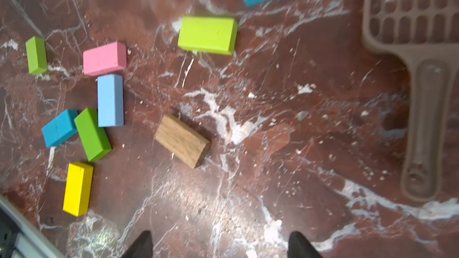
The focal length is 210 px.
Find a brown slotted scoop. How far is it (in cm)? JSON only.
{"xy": [427, 10], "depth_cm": 16.6}
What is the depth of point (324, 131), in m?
0.192
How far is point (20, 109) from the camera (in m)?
0.358
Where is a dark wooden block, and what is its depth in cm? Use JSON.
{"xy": [182, 141], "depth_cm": 22.7}
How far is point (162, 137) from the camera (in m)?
0.236
